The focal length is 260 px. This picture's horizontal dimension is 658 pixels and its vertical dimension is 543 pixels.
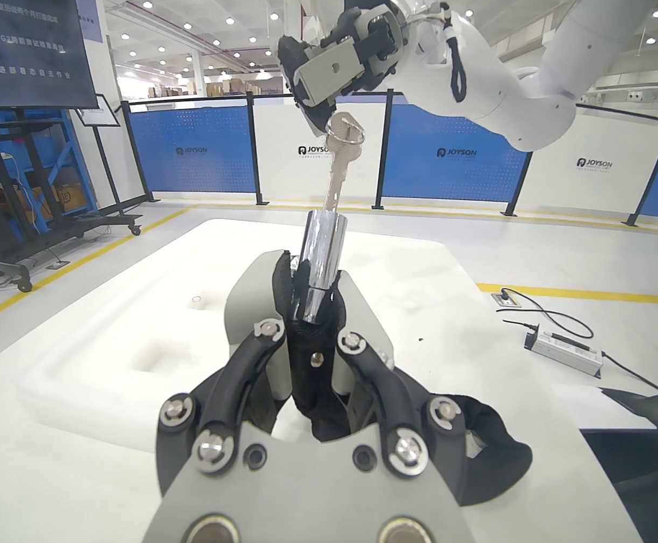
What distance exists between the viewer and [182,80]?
14.994 ft

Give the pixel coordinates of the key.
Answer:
[334, 176]

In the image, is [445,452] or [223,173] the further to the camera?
[223,173]

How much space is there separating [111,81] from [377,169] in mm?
3158

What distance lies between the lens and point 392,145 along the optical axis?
2727 mm

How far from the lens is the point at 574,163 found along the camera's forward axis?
8.754 ft

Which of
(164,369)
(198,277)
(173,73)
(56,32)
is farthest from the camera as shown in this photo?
(173,73)

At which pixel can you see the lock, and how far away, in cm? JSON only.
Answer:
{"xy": [321, 257], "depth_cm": 13.0}

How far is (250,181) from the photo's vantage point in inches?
122.17

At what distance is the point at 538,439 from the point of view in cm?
21.9

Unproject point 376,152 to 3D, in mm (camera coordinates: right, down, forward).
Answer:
(509, -1267, 2782)

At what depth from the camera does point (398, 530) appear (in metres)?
0.046

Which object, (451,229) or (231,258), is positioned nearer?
(231,258)

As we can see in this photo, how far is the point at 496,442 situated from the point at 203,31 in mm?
6670

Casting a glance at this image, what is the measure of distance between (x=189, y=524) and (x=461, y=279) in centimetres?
50.1

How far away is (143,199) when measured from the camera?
3182mm

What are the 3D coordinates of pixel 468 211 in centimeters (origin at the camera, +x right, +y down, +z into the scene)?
(160.2, -69.3, 303.0)

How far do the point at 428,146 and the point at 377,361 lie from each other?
10.198ft

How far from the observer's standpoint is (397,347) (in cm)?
30.7
